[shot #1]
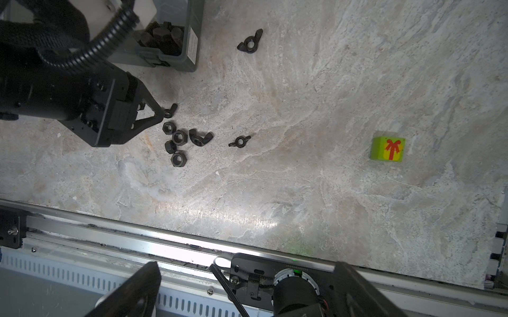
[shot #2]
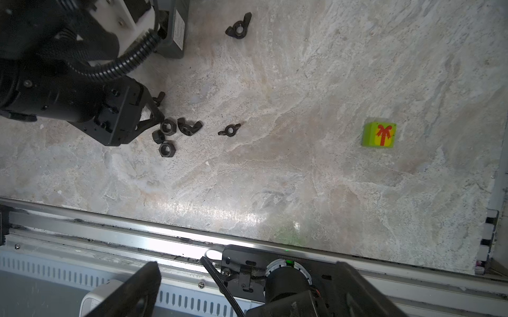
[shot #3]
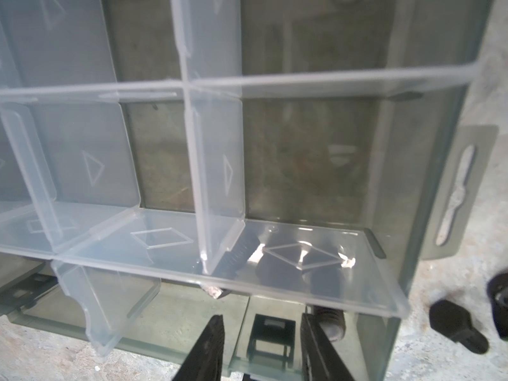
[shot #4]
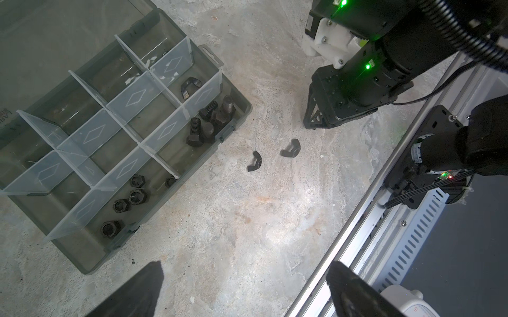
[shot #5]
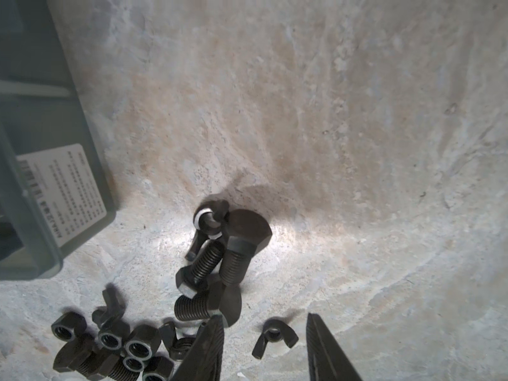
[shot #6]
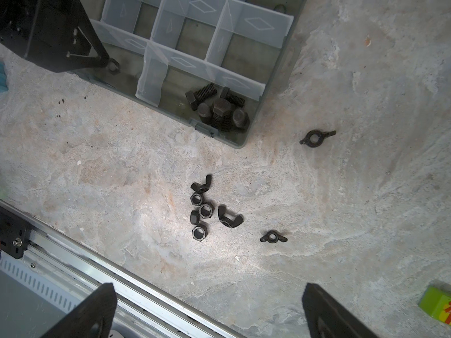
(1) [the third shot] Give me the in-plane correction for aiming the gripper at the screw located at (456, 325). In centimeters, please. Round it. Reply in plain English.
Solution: That's 11cm to the right and 3cm down.
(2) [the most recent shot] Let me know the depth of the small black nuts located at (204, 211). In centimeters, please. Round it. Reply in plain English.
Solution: Depth: 29cm.
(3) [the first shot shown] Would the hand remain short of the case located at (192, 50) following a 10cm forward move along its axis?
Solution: yes
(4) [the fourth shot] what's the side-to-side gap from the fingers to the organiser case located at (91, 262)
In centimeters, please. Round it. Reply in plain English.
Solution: That's 20cm to the left.
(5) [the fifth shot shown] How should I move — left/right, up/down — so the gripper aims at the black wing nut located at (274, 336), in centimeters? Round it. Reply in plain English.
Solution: Just 0cm to the right and 6cm down.
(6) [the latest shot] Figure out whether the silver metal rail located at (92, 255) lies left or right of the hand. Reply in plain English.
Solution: Hmm, left.
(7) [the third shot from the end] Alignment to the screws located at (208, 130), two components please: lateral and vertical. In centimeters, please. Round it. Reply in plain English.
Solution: It needs 5cm to the left and 2cm up.
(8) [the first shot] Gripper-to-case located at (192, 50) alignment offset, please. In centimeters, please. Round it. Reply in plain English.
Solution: Slide 8cm to the left and 11cm up.
